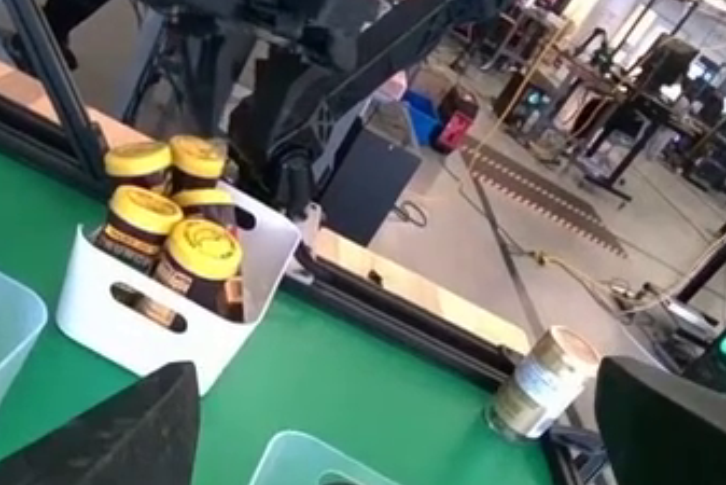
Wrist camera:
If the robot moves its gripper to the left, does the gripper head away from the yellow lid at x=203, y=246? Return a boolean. false
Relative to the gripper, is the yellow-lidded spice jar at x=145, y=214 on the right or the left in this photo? left
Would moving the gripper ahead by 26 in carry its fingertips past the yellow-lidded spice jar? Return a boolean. true
